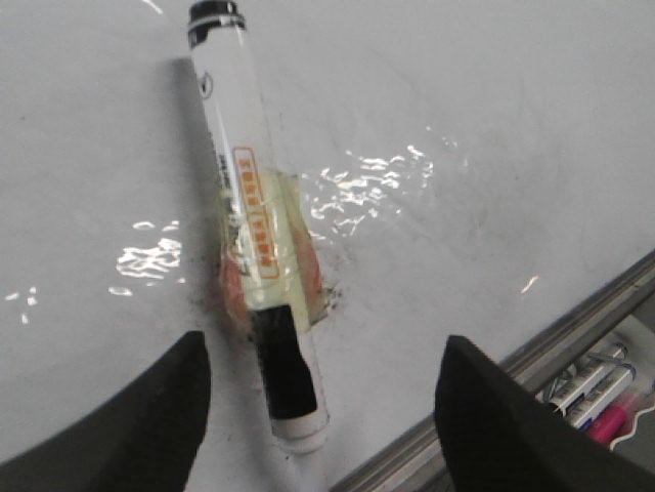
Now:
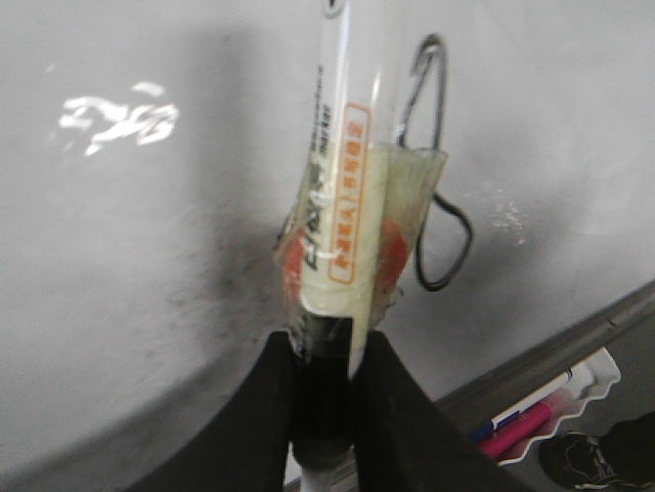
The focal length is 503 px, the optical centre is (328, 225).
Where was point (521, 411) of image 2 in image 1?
[593, 418]
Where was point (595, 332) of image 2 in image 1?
[620, 296]
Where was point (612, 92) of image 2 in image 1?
[554, 74]
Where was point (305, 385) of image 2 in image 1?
moved
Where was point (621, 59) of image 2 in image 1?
[552, 45]
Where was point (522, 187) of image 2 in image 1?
[494, 166]
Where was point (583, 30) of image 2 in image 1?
[506, 27]
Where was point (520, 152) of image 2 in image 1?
[481, 136]
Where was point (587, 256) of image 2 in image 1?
[585, 223]
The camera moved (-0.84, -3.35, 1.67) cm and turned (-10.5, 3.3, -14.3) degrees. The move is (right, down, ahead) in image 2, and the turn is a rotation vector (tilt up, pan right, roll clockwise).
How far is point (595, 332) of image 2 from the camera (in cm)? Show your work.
Match in image 1: (620, 296)
Lens distortion: small
With the camera's turn undone = (620, 296) rotated by (10.5, -3.3, 14.3) degrees = (563, 266)
Shift in y = 266 - 332 = -66 px
Pixels from centre = 266 - 225 = 41 px
Depth = (focal length · move down - pixels from centre · move ahead) / shift = (503 · (-3.35) - 41 · 1.67) / (-66) = (-1685.05 - 68.47) / (-66) = -1753.52 / (-66) = 26.6 cm
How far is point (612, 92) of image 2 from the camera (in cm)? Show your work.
Match in image 1: (554, 74)
Lens distortion: small
With the camera's turn undone = (554, 74) rotated by (10.5, -3.3, 14.3) degrees = (576, 35)
Shift in y = 35 - 92 = -57 px
Pixels from centre = 35 - 225 = -190 px
Depth = (focal length · move down - pixels from centre · move ahead) / shift = (503 · (-3.35) - (-190) · 1.67) / (-57) = (-1685.05 - (-317.3)) / (-57) = -1367.75 / (-57) = 24.0 cm
